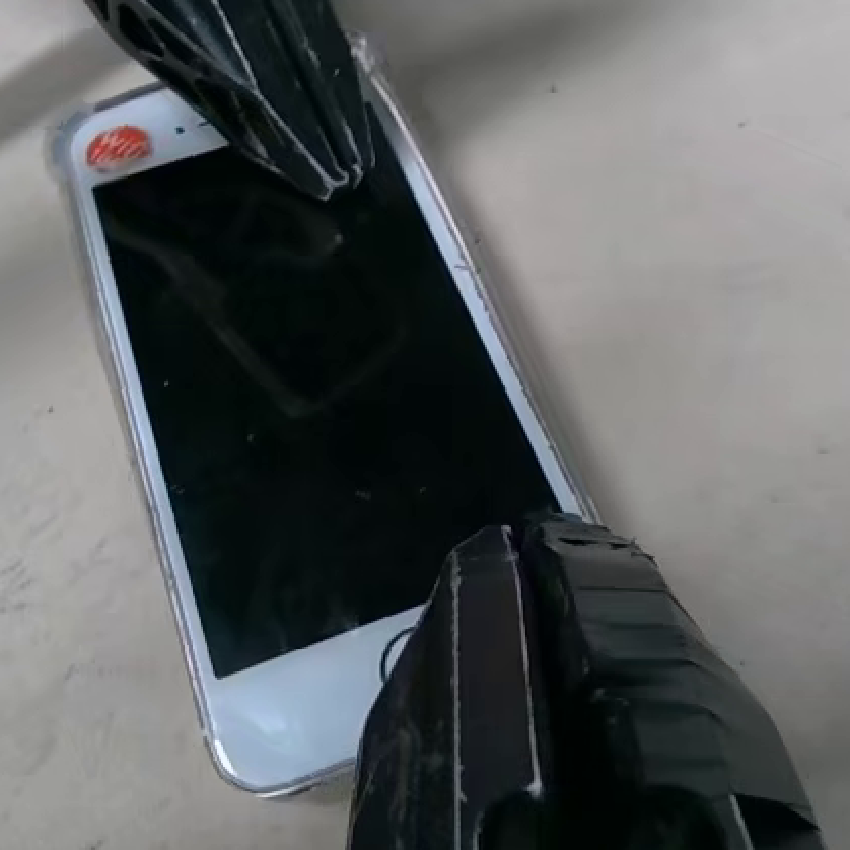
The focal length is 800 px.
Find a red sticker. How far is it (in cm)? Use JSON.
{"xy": [118, 149], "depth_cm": 13.5}
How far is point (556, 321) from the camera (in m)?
0.12
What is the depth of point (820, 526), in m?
0.11
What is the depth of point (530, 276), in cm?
12.5
